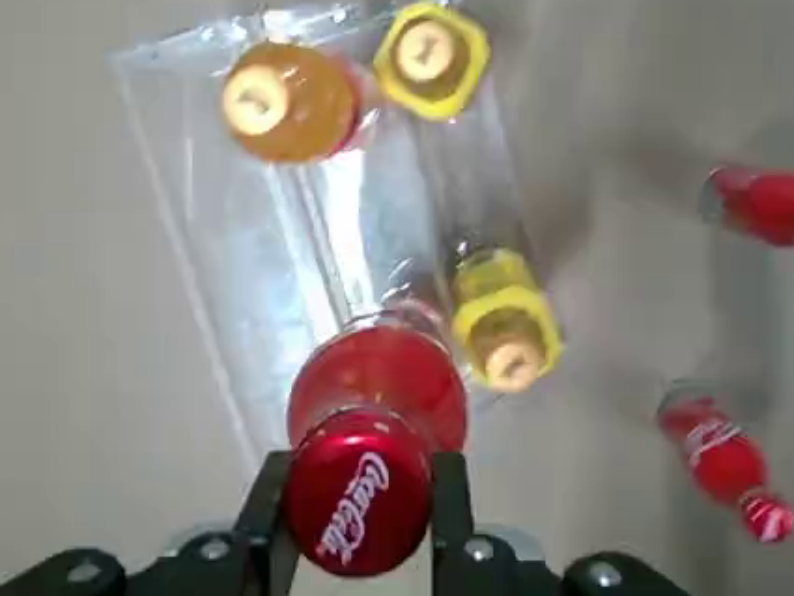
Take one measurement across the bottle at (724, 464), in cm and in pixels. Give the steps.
Actual size ≈ 5.0 cm
Edge pixels: (699, 487), (752, 441)
Apparent size = √((752 − 699)² + (487 − 441)²) = 70 px
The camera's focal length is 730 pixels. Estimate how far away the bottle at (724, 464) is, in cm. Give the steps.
Depth = focal length × actual size ÷ apparent size = 730 × 5.0 ÷ 70 = 52.1 cm
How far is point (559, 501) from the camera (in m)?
0.659
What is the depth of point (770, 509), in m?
0.453
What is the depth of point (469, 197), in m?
0.618
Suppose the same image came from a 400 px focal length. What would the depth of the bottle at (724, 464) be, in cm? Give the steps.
Depth = focal length × actual size ÷ apparent size = 400 × 5.0 ÷ 70 = 28.6 cm
